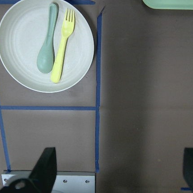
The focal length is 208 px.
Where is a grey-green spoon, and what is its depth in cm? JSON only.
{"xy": [46, 45], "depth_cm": 45.5}
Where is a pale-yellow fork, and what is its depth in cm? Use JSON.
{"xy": [62, 45], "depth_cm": 44.7}
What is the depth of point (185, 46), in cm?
45.6
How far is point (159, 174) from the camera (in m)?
0.57
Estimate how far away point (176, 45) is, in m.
0.46
